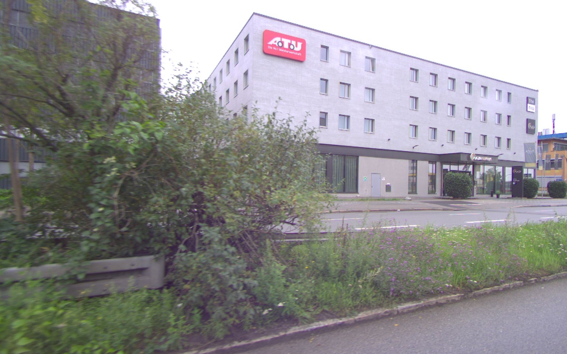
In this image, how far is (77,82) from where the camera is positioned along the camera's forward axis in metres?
3.09

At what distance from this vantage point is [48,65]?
306 centimetres

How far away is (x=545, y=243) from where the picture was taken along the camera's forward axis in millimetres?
5586

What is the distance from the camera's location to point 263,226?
3570 millimetres

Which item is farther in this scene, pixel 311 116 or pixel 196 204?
pixel 311 116

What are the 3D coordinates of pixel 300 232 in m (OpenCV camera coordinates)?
(0.31, 0.96, 5.52)

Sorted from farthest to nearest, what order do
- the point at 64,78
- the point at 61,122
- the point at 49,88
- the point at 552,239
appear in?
the point at 552,239, the point at 61,122, the point at 49,88, the point at 64,78

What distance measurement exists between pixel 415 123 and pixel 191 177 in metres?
36.1

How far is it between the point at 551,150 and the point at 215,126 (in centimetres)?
7288

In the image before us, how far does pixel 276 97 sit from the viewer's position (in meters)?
4.13

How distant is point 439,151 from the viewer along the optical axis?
1465 inches

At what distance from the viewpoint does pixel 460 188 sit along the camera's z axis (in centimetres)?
3112

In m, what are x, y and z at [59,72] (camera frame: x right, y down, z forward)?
(-2.26, -1.02, 3.18)

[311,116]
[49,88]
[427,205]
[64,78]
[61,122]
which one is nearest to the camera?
[64,78]

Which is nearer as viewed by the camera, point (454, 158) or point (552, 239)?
point (552, 239)

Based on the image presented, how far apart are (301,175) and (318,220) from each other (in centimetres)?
70

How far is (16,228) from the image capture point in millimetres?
3235

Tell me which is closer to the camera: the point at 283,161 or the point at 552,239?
the point at 283,161

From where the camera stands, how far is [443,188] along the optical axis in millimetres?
32475

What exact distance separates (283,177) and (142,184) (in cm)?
165

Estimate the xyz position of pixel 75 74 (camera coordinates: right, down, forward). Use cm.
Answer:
(-224, -106, 340)

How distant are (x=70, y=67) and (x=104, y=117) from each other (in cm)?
54

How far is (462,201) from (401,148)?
32.8 feet
